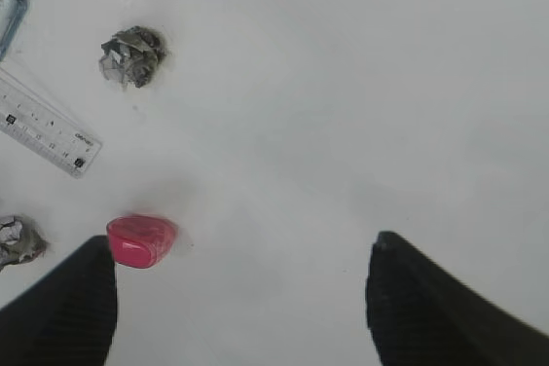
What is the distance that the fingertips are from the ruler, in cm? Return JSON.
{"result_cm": 24.8}

